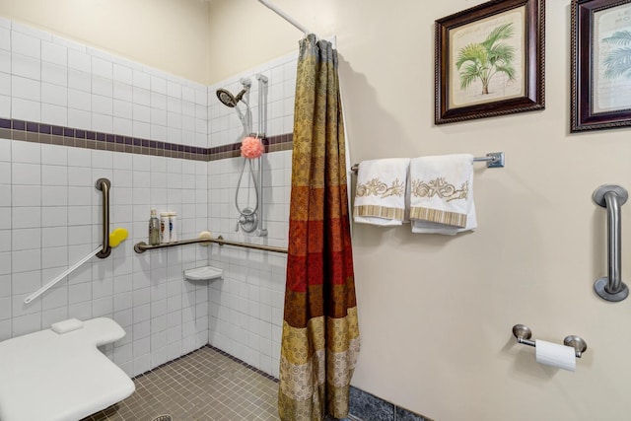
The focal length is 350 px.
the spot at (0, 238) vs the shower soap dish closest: the spot at (0, 238)
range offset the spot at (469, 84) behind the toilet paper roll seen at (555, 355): 16 centimetres
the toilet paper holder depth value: 91 centimetres
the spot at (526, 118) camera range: 95 centimetres
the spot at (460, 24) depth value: 102 centimetres
